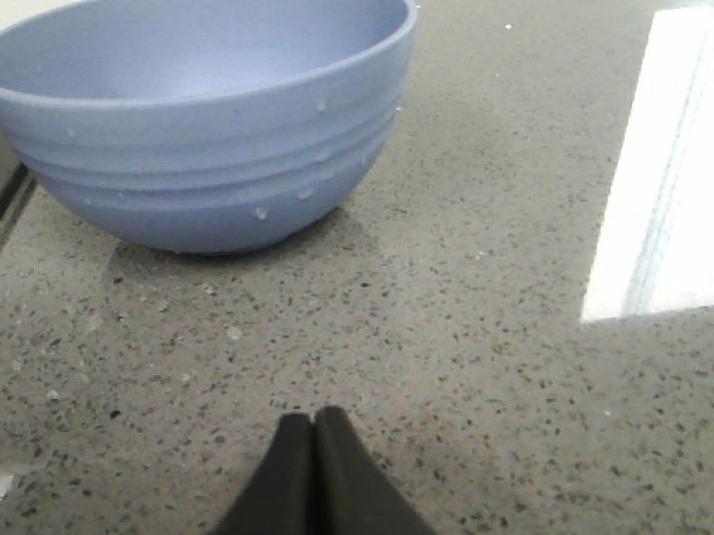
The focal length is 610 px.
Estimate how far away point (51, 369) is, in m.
0.188
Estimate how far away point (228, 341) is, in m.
0.193
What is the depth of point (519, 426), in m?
0.160
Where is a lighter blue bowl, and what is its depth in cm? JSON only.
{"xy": [203, 126], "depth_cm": 15.9}
